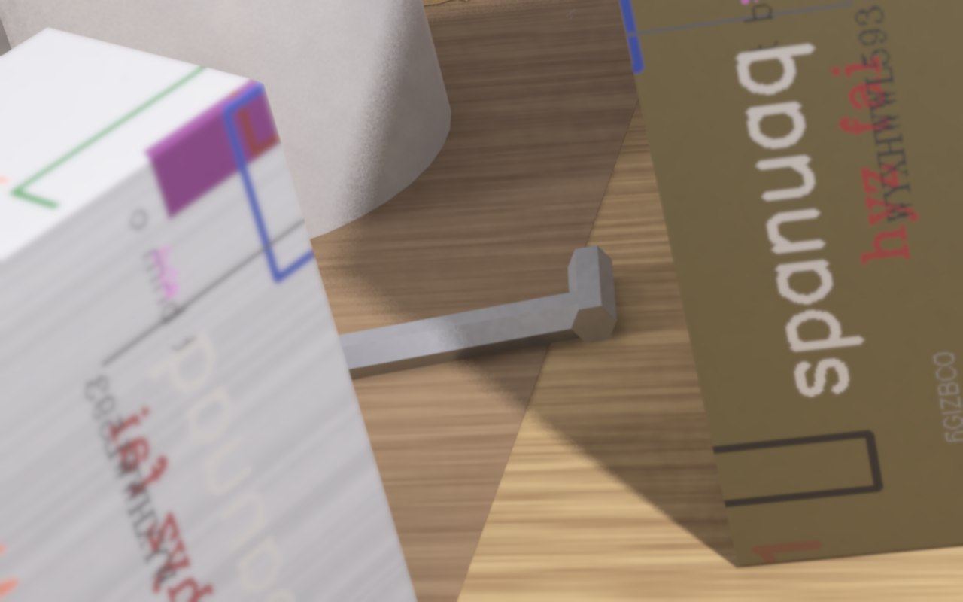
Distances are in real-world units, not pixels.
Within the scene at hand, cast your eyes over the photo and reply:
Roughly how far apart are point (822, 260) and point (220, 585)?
0.152m

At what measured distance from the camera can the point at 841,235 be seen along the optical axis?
1.303 ft

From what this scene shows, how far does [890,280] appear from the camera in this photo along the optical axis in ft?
1.314

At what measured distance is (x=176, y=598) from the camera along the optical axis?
10.69 inches

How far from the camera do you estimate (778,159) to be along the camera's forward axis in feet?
1.283

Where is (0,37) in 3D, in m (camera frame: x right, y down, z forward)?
(-0.119, -0.065, 0.647)

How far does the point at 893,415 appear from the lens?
1.360 ft

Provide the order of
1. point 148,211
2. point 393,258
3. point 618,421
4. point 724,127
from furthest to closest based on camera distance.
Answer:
point 393,258
point 618,421
point 724,127
point 148,211

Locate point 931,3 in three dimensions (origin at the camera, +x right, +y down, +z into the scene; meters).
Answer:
(0.064, -0.043, 0.374)

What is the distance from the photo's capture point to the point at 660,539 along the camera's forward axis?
0.447 meters

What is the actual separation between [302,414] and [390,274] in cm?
26.1

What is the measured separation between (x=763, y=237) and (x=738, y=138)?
1.8 cm

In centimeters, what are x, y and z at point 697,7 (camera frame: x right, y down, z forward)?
(3.1, -4.3, 37.9)

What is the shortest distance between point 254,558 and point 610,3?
0.363 metres

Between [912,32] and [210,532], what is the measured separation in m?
0.152

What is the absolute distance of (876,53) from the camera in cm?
38.0

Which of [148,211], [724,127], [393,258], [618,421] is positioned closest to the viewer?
[148,211]

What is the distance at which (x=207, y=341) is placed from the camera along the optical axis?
0.266 meters

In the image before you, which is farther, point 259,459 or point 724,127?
point 724,127

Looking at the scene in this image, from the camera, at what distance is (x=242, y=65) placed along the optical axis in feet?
1.759

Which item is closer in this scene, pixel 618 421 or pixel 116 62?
pixel 116 62

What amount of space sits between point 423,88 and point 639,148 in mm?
50

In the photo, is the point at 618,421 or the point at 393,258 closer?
the point at 618,421
